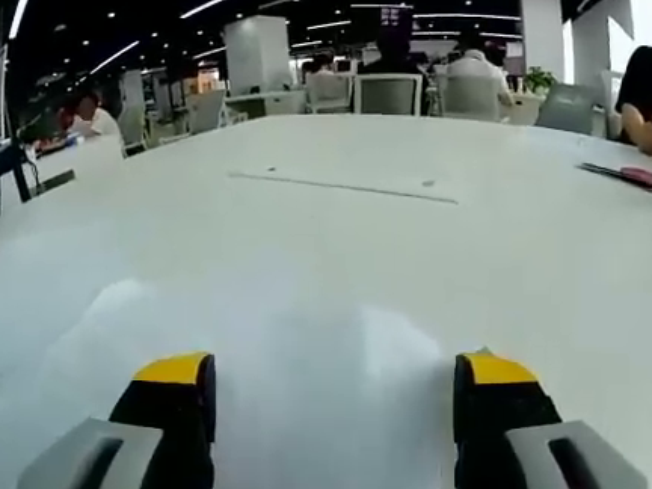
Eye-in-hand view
Prompt: What's the camera depth reading for pixel (x=470, y=11)? Answer in m. Tell me briefly.
Response: Relative to the camera, pixel (x=470, y=11) sits at a depth of 4.322 m.

Prompt: What's the camera depth reading for pixel (x=196, y=231)? Answer in m. Tell me briefly.
Response: Relative to the camera, pixel (x=196, y=231) sits at a depth of 0.265 m.

Prompt: What's the camera depth reading for pixel (x=104, y=263)? Answer in m. Tell me briefly.
Response: Relative to the camera, pixel (x=104, y=263) sits at a depth of 0.225 m.

Prompt: What's the camera depth reading for pixel (x=236, y=222)? Answer in m. Tell me briefly.
Response: Relative to the camera, pixel (x=236, y=222) sits at a depth of 0.274 m.

Prompt: What's the camera depth reading for pixel (x=293, y=100)? Answer in m. Tell me briefly.
Response: Relative to the camera, pixel (x=293, y=100) sits at a depth of 3.307 m.

Prompt: What's the camera depth reading for pixel (x=596, y=272)? Answer in m. Tell me briefly.
Response: Relative to the camera, pixel (x=596, y=272) sits at a depth of 0.155 m.

